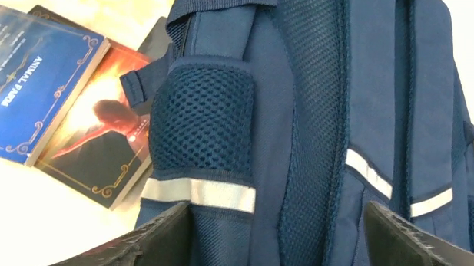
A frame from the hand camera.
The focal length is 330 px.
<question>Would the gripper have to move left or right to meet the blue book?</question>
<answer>Left.</answer>
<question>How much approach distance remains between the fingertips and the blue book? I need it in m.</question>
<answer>0.200m.</answer>
